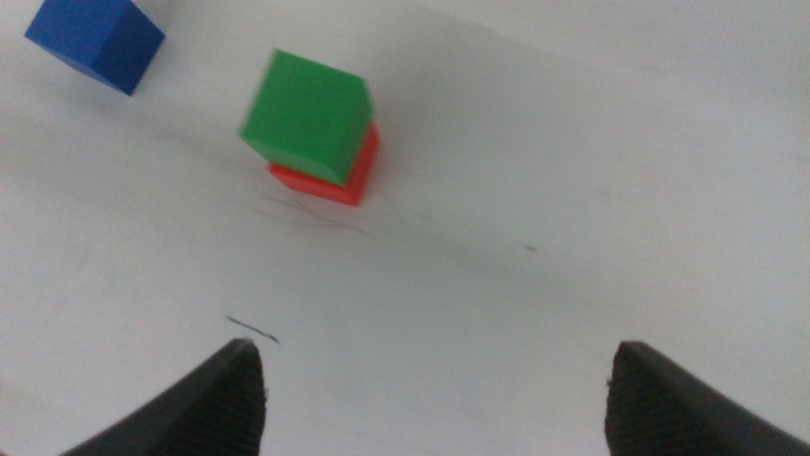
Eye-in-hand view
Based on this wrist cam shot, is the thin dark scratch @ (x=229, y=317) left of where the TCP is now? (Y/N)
Y
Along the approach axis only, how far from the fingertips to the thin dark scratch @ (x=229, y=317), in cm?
approximately 24.3 centimetres
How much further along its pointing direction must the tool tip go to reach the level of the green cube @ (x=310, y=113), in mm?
approximately 205 millimetres
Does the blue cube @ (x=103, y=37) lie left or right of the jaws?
left
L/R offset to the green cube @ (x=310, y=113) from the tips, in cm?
left: 5.8 centimetres
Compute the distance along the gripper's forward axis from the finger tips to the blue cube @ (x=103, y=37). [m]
approximately 0.292 metres
